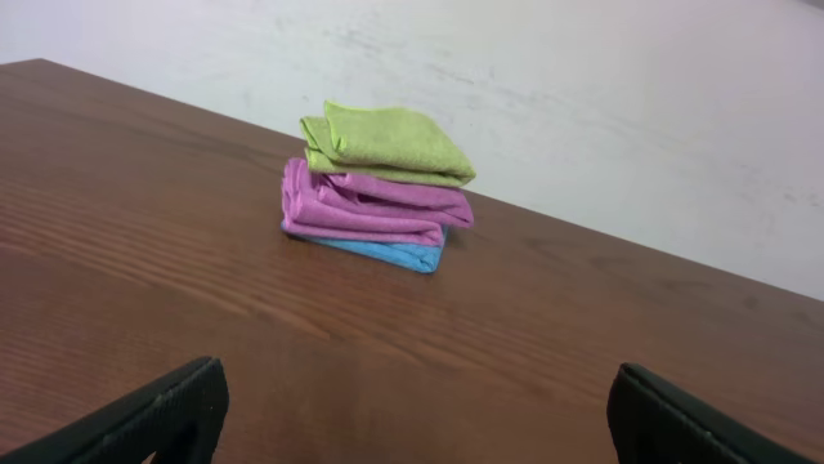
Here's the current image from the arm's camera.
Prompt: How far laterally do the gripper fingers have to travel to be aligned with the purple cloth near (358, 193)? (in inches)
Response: 2.0 inches left

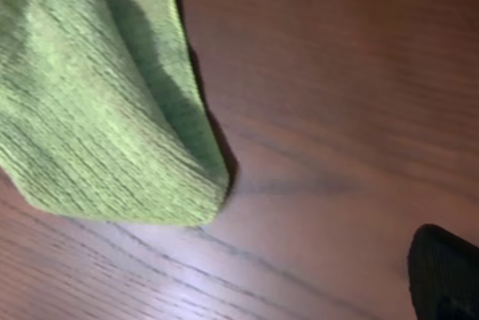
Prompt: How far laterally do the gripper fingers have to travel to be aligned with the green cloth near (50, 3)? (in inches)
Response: 3.2 inches left

